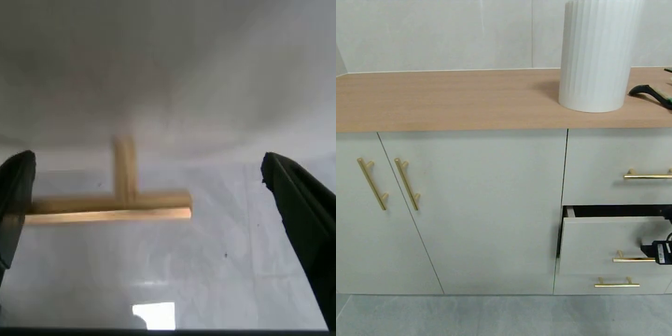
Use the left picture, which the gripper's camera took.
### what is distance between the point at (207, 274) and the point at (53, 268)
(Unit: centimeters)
28.9cm

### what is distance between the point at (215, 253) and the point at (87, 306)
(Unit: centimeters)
26.0cm

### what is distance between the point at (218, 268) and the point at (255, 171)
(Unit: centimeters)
20.1cm

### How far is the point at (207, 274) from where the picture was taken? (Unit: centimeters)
60.2cm

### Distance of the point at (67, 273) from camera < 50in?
yes

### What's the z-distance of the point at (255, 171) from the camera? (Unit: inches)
24.7in

